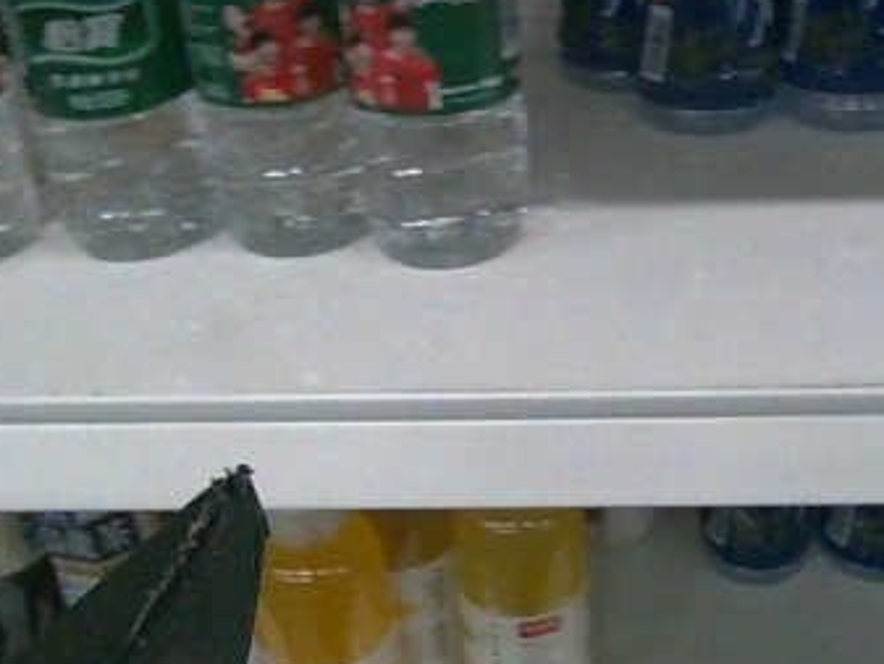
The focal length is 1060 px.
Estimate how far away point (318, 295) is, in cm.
38.8
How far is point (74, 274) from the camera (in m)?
0.406
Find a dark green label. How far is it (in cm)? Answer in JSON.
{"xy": [93, 27], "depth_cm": 36.5}
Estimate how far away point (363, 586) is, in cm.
48.0
